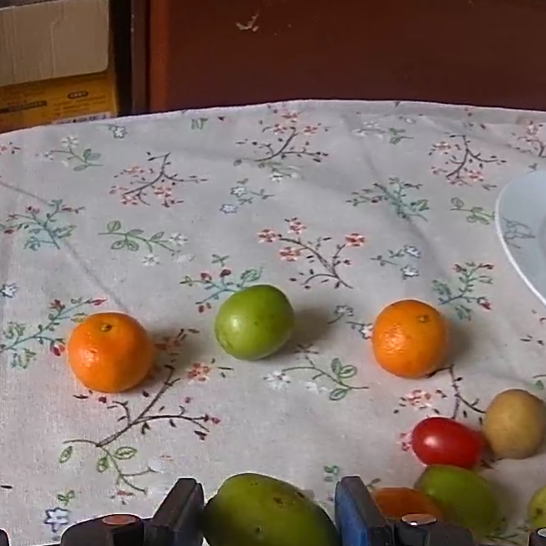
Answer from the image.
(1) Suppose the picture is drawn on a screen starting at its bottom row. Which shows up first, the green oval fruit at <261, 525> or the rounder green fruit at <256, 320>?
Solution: The green oval fruit
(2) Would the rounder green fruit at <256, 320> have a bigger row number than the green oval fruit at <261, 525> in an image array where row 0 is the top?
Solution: No
